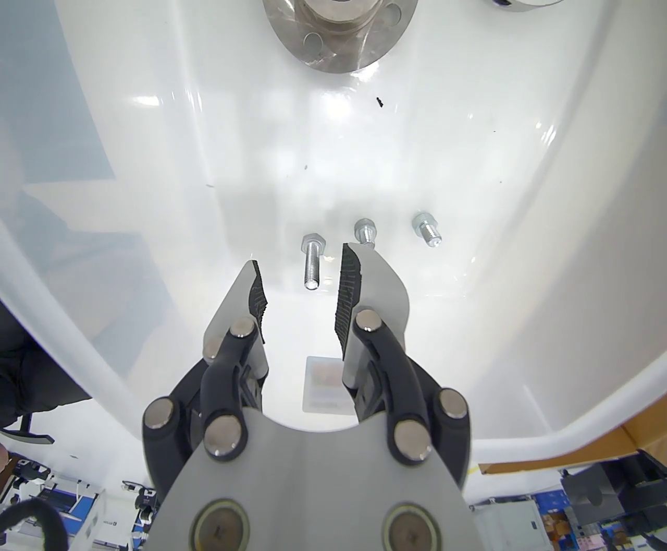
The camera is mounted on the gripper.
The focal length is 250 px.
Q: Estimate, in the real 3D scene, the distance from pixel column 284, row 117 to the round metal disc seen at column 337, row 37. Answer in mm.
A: 38 mm
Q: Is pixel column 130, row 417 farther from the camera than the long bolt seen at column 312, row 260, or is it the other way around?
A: The long bolt seen at column 312, row 260
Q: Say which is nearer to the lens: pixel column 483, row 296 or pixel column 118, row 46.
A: Pixel column 118, row 46
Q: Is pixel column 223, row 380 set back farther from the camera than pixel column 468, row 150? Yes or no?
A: No
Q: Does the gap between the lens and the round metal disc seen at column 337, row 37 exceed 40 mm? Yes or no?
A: Yes
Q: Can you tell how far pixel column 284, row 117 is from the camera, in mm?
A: 114 mm
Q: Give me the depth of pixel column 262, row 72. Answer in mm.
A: 104 mm
